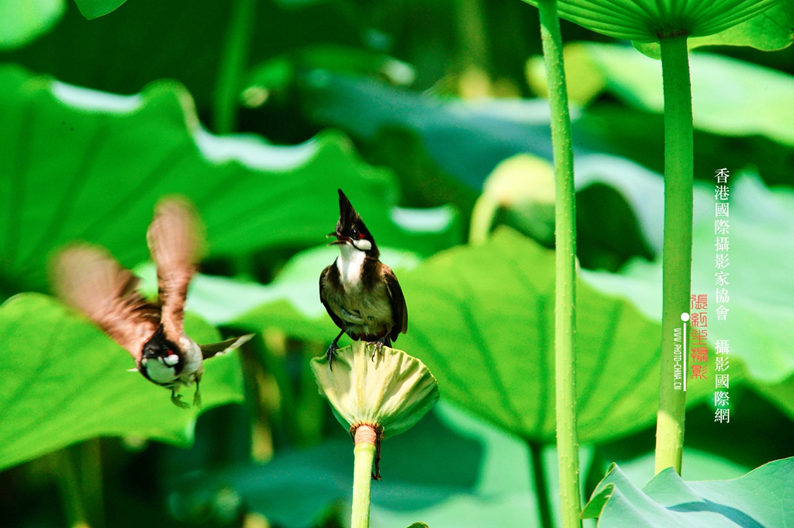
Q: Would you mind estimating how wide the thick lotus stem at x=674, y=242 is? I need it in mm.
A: approx. 21 millimeters
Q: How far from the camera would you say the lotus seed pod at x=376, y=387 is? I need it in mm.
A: approx. 768 millimeters
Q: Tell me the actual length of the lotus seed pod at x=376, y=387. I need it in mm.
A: approx. 85 millimeters
